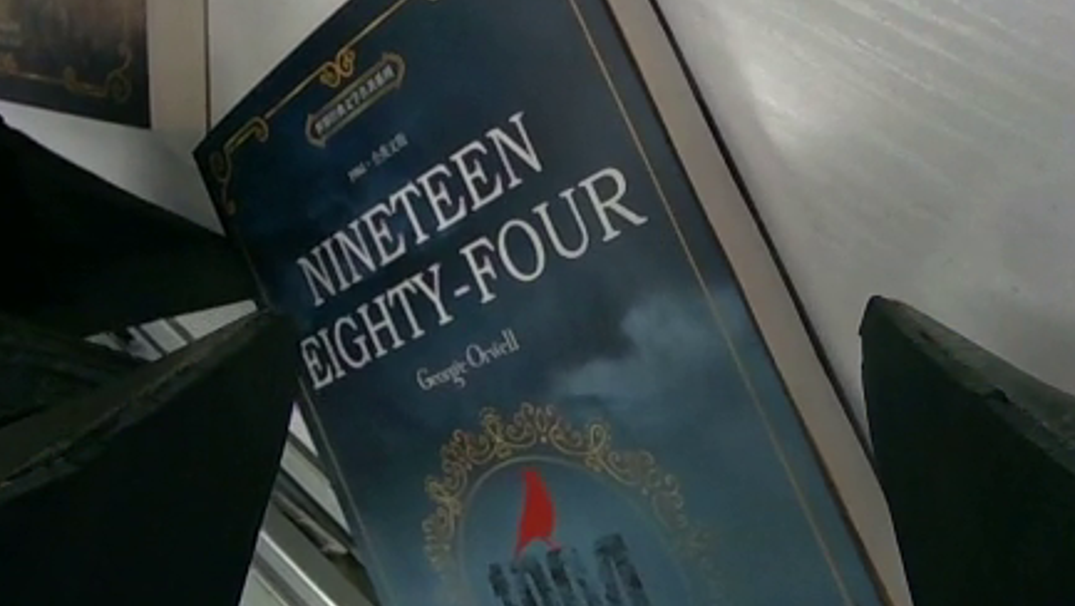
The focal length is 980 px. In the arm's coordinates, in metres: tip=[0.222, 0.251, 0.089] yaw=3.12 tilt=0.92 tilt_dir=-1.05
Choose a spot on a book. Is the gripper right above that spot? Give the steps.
Book: pixel (587, 435)
Spot straight below the gripper: (716, 276)
Offset right in the picture ≈ -0.031 m
Offset up in the picture ≈ -0.038 m
Picture right, in the arm's axes = (cos(yaw), sin(yaw)) = (cos(3.12), sin(3.12)) = (-1.000, 0.022)
Picture up, in the arm's axes = (-sin(yaw), cos(yaw)) = (-0.022, -1.000)
Move = offset right × picture right + offset up × picture up = -0.031 × (-1.000, 0.022) + (-0.038) × (-0.022, -1.000) = (0.032, 0.037) m
New position = tip + move = (0.222, 0.251) + (0.032, 0.037) = (0.254, 0.288) m
Distance to move = √(0.032² + 0.037²) = 0.049 m
Lined up (within 0.02 m)? 0.049 ≥ 0.02, so no
